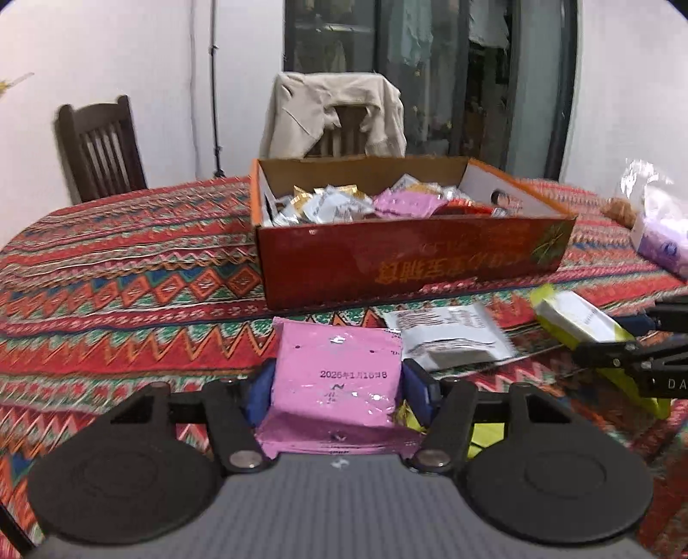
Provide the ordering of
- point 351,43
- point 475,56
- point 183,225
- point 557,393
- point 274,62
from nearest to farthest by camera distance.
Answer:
point 557,393 → point 183,225 → point 274,62 → point 351,43 → point 475,56

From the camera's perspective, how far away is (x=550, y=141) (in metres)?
2.085

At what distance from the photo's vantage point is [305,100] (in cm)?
104.1

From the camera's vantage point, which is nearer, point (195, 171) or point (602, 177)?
point (195, 171)

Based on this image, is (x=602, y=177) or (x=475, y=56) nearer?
(x=602, y=177)

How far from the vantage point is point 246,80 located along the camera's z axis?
1400 mm

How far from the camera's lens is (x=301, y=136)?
1.090 meters

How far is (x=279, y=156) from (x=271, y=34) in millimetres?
924

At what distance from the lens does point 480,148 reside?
10.570 feet

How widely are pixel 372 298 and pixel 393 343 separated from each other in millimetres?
120

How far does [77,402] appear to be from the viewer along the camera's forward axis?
0.152m

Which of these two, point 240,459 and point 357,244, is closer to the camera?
point 240,459

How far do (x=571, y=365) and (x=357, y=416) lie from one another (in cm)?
19.0

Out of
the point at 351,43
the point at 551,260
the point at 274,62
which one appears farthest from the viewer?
the point at 351,43

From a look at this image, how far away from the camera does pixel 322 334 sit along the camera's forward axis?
0.471 ft

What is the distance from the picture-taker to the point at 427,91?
2.148m

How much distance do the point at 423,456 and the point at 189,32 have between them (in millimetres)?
1816

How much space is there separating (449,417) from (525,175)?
9.356 feet

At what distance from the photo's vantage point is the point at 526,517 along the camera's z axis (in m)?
0.037

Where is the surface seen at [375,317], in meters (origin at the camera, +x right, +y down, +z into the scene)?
(0.025, 0.023, 0.241)

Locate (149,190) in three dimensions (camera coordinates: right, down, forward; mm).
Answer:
(-362, -182, 508)

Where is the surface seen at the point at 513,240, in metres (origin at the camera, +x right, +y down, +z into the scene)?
(0.157, -0.043, 0.262)

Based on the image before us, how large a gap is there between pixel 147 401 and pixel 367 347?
0.093 m
